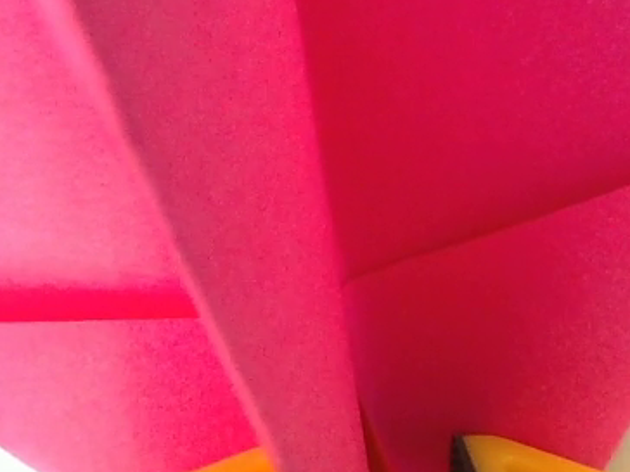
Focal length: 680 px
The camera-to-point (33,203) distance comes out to 3.8in.
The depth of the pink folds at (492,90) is 2.5in.
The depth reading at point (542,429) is 3.2in.
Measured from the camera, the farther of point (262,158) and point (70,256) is point (70,256).
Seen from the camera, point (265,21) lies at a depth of 2.4in.
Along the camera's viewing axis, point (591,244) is 2.6in out.
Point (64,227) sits 3.8in from the camera.
